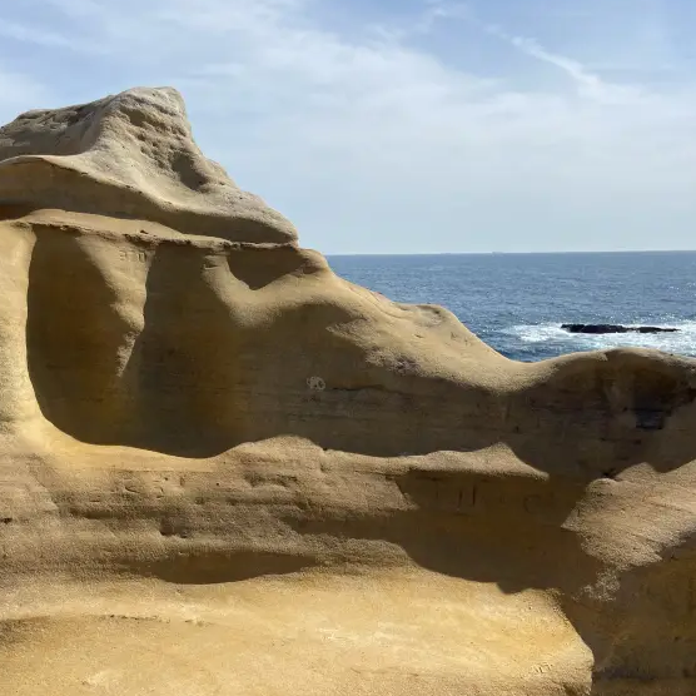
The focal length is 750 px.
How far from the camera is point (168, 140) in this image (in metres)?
10.5

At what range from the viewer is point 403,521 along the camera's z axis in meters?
8.05

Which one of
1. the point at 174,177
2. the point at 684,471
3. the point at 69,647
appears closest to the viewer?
the point at 69,647

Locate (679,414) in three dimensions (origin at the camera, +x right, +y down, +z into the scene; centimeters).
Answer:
(352, 71, 804)

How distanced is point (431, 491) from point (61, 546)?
150 inches

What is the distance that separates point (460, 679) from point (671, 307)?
211 ft

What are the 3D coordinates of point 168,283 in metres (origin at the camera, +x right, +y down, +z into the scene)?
(-2.09, -0.75, 8.64)

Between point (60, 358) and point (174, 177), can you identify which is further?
point (174, 177)

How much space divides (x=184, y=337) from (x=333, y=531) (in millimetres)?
2775

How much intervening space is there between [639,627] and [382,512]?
2674 millimetres

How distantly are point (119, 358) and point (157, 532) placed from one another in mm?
1989

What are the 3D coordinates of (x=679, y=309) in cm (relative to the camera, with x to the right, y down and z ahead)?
(2752, -318, 6274)

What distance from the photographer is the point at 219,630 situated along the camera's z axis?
22.6 feet

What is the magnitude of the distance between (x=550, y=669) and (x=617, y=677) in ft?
2.21

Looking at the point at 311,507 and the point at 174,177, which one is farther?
the point at 174,177

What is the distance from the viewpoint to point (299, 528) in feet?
25.6

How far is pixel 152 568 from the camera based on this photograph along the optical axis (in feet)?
23.9

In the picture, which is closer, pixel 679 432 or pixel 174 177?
pixel 679 432

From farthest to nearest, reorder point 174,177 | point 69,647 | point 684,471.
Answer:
point 174,177 → point 684,471 → point 69,647

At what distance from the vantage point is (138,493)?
7.52 metres

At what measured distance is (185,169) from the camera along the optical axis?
33.7 feet

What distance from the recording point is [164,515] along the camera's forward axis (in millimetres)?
7527

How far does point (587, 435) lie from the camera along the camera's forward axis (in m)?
8.24
